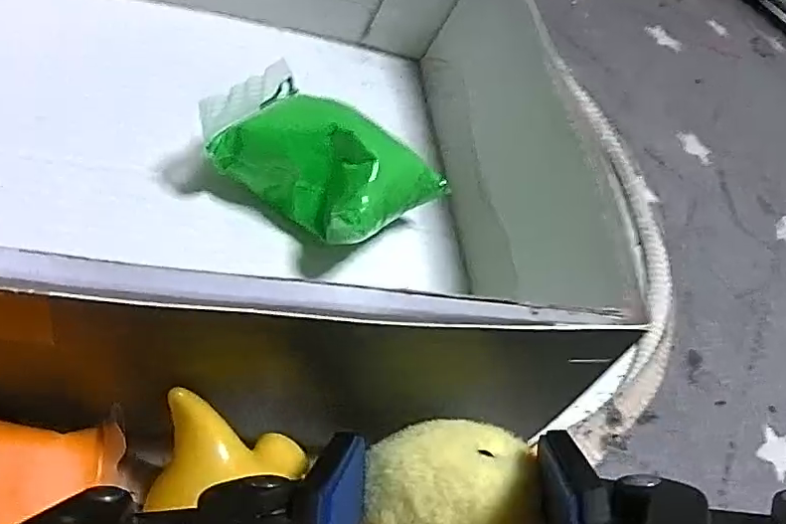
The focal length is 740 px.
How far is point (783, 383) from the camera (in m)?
0.30
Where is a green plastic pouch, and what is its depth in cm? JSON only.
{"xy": [320, 171], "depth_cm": 21.6}
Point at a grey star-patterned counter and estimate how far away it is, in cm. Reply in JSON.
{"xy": [747, 211], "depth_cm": 37.8}
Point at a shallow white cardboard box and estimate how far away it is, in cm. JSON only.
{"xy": [151, 315], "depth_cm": 12.5}
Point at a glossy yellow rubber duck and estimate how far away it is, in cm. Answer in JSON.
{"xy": [211, 454], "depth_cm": 14.3}
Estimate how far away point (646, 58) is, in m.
0.44
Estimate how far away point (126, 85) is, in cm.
24.0
